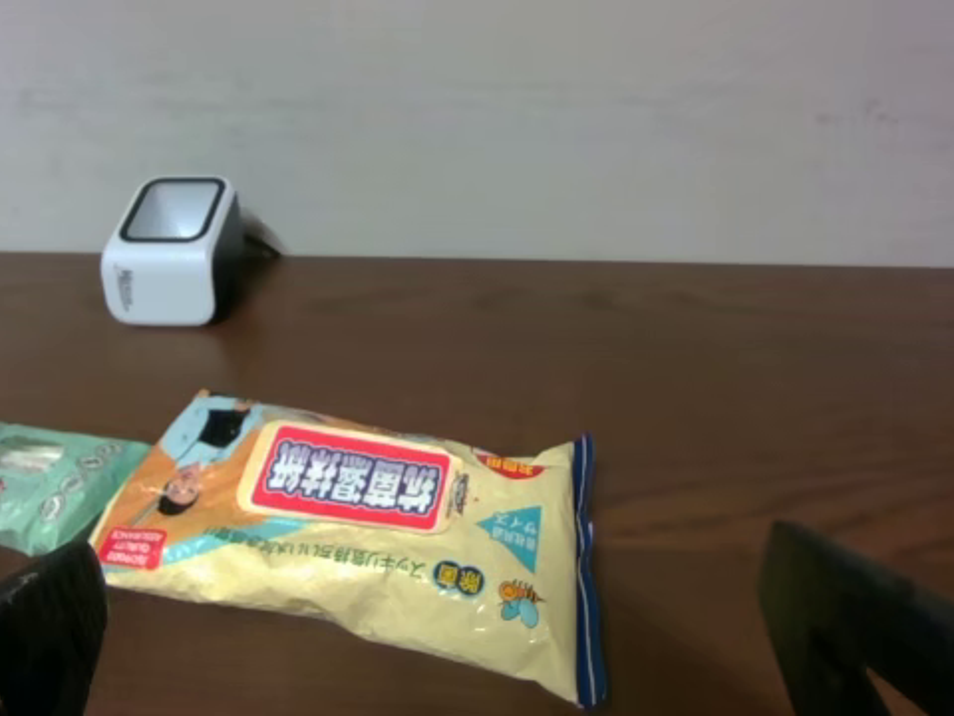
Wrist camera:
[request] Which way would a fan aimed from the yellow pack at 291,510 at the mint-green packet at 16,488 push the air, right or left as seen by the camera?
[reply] left
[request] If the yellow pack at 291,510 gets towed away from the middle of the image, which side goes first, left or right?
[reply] left
